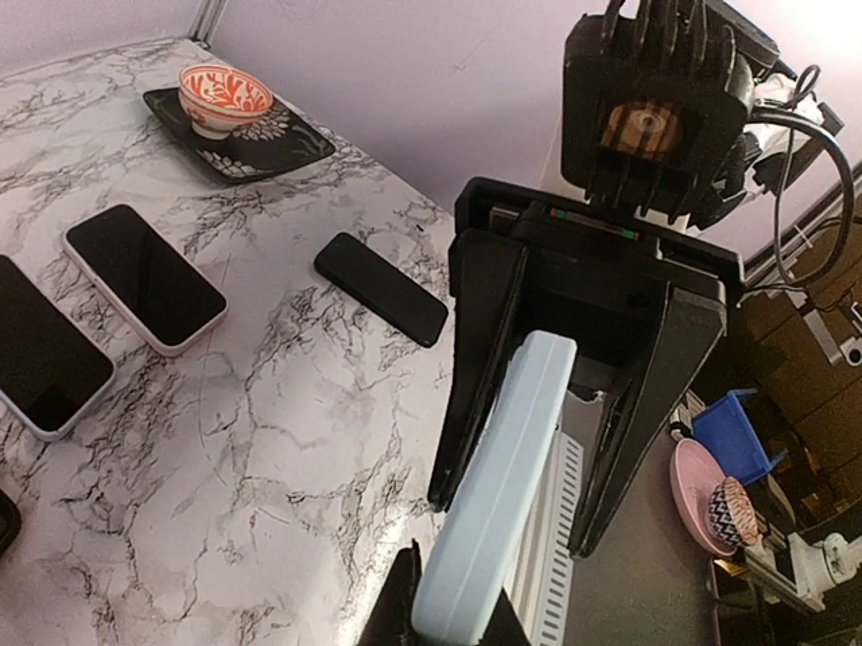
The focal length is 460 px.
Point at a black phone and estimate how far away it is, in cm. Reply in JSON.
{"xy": [345, 261], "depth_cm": 44.7}
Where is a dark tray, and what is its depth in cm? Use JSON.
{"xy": [279, 144], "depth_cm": 50.8}
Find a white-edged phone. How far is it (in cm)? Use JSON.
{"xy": [163, 295], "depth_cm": 30.0}
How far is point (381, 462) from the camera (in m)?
0.344
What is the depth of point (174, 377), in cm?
28.4
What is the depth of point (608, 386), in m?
0.168
